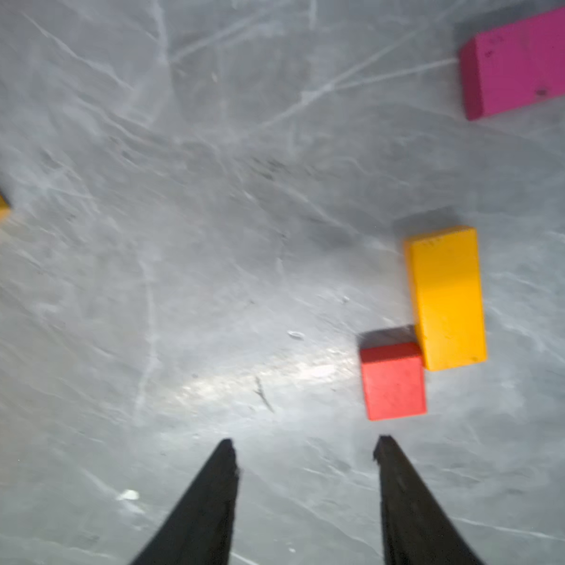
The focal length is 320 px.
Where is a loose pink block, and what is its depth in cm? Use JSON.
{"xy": [548, 60], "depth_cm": 12.4}
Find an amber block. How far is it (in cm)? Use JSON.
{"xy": [447, 297], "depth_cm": 14.5}
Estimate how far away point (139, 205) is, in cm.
15.5
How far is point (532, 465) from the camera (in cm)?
17.8
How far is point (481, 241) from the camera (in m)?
0.154
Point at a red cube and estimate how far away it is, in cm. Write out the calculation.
Position in the image: (392, 382)
Edges: (363, 385), (423, 377)
Apparent size = √((423 − 363)² + (385 − 377)²) = 61 px
Actual size ≈ 3.0 cm
Distance = focal length × actual size / apparent size = 320 × 3.0 / 61 = 15.7 cm
